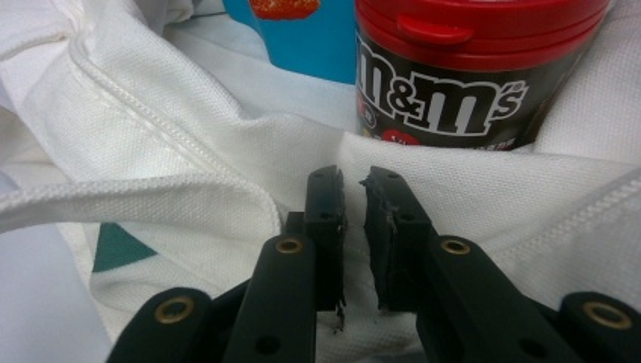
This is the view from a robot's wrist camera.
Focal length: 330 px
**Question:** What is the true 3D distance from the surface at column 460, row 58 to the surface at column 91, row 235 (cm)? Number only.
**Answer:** 13.8

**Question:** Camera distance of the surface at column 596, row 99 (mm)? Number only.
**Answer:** 96

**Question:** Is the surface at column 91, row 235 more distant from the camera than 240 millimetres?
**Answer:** Nope.

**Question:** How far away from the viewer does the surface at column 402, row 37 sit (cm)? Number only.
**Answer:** 7.9

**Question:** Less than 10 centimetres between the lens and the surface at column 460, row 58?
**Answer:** Yep.

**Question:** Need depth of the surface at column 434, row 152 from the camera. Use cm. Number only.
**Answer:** 9.1

